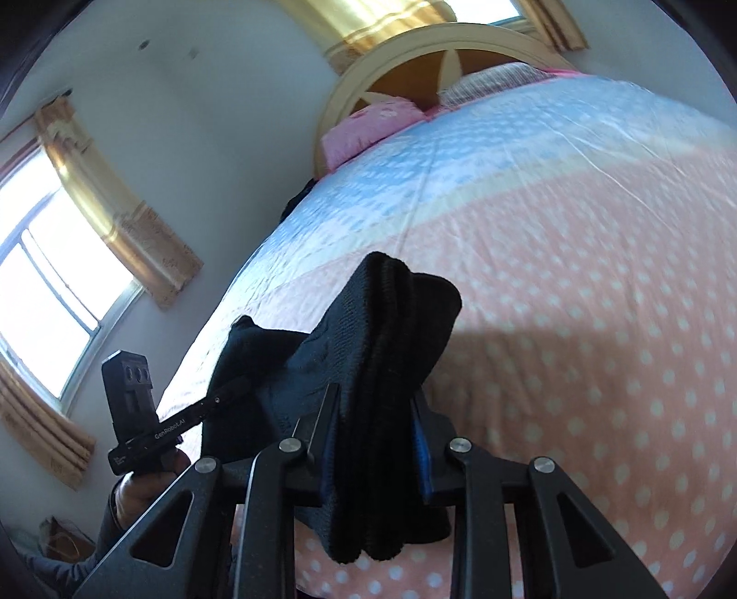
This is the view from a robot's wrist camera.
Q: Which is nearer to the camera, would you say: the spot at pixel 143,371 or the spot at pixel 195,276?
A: The spot at pixel 143,371.
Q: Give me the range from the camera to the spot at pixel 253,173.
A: 2002mm.
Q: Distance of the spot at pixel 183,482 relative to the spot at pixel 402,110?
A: 1527mm.
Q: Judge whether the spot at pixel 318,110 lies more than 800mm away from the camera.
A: Yes.
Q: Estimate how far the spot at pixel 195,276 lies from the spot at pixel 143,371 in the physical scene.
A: 1570mm.
